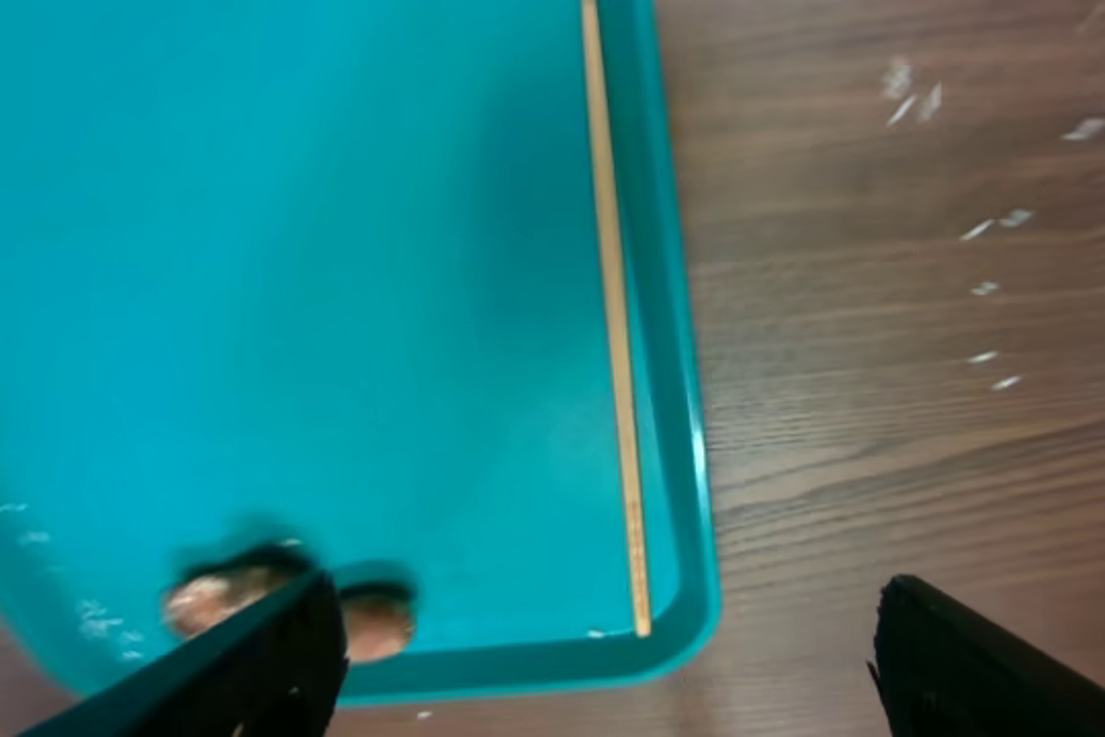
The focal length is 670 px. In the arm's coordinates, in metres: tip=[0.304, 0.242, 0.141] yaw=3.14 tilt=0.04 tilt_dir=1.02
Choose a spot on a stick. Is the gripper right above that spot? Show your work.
Stick: pixel (598, 103)
Spot straight below the gripper: (618, 287)
Offset right in the image ≈ -0.007 m
Offset up in the image ≈ 0.057 m
Image right, in the arm's axes = (cos(yaw), sin(yaw)) = (cos(3.14), sin(3.14)) = (-1.000, 0.002)
Image up, in the arm's axes = (-sin(yaw), cos(yaw)) = (-0.002, -1.000)
Move = offset right × image right + offset up × image up = -0.007 × (-1.000, 0.002) + 0.057 × (-0.002, -1.000) = (0.007, -0.057) m
New position = tip + move = (0.304, 0.242) + (0.007, -0.057) = (0.311, 0.185) m
Length of the move = √(0.007² + (-0.057)²) = 0.057 m
Lined up (within 0.02 m)? 0.057 ≥ 0.02, so no
